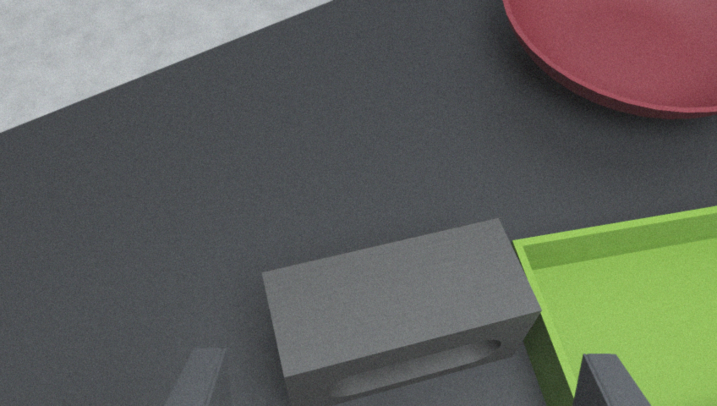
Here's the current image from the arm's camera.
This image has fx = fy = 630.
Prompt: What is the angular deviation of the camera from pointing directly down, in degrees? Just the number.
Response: 34

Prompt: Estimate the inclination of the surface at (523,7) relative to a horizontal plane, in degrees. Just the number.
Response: 42

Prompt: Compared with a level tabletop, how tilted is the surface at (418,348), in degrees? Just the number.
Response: 90

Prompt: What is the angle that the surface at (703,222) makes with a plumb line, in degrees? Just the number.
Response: 0

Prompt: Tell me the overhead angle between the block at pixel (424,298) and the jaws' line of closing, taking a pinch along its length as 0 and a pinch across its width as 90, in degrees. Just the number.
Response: 16

